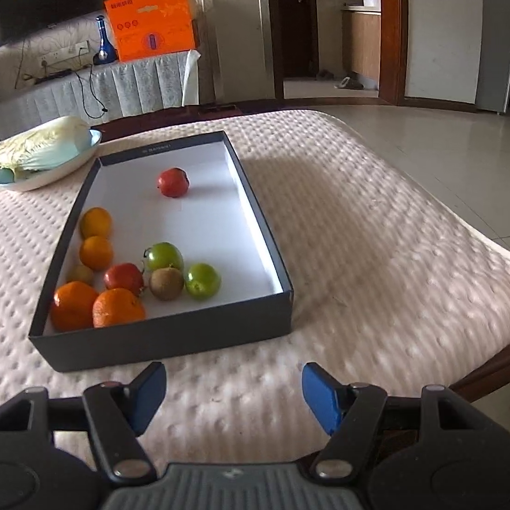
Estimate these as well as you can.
1. To bring the orange near (116, 306) to the middle of the view, should the viewport pan right or left?
[A] right
[B] left
[B] left
2. For a loop over y counting down from height-1 in top-left-origin pixel coordinates, which is reached first, the red fruit near (173, 183) or the brown kiwi?
[A] the brown kiwi
[B] the red fruit
[A] the brown kiwi
